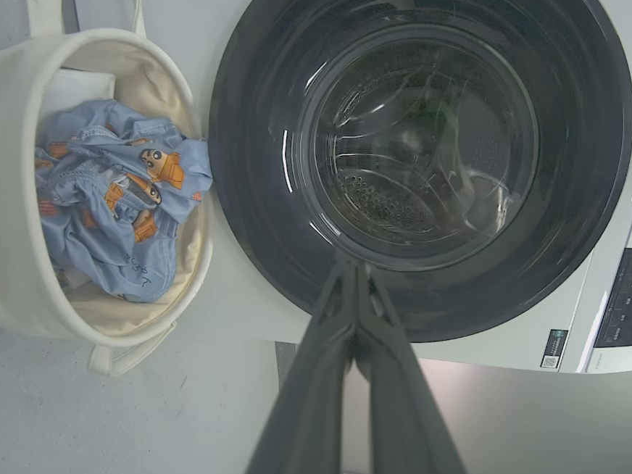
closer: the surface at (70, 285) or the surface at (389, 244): the surface at (70, 285)
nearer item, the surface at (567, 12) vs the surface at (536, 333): the surface at (567, 12)
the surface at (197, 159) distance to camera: 0.412m
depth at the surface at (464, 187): 0.445m
